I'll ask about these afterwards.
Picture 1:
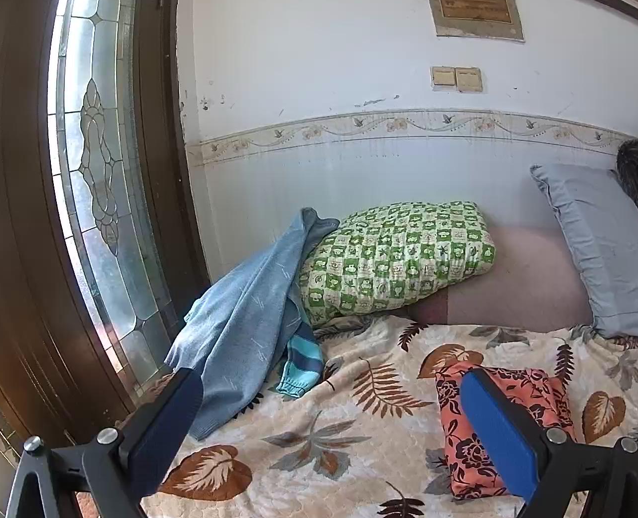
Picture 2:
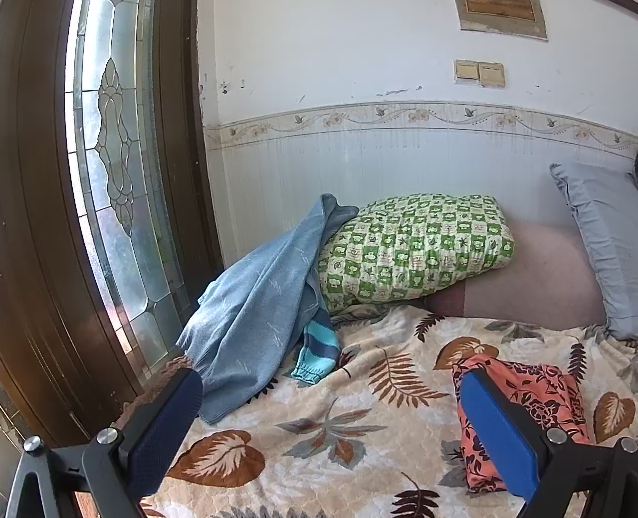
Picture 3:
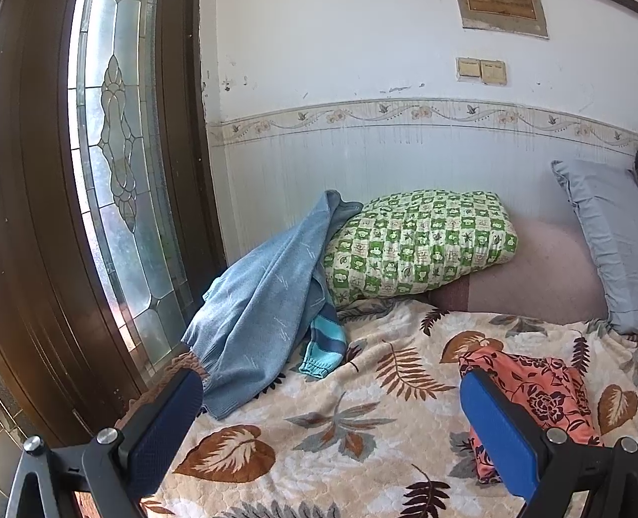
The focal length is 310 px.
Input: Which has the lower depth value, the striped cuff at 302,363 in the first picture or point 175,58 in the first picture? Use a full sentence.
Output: Depth-wise, of the striped cuff at 302,363 in the first picture and point 175,58 in the first picture, the nearer is the striped cuff at 302,363 in the first picture.
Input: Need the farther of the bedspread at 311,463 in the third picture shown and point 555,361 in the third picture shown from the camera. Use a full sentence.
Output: Of the two, the bedspread at 311,463 in the third picture shown and point 555,361 in the third picture shown, the farther is point 555,361 in the third picture shown.
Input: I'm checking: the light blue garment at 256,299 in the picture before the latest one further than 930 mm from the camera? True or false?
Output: false
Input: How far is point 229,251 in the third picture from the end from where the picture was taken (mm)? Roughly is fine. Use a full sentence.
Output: Point 229,251 in the third picture from the end appears at a camera distance of 1326 mm.
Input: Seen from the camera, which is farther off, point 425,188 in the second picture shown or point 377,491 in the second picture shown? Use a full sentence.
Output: Between point 425,188 in the second picture shown and point 377,491 in the second picture shown, the more distant from the lens is point 425,188 in the second picture shown.
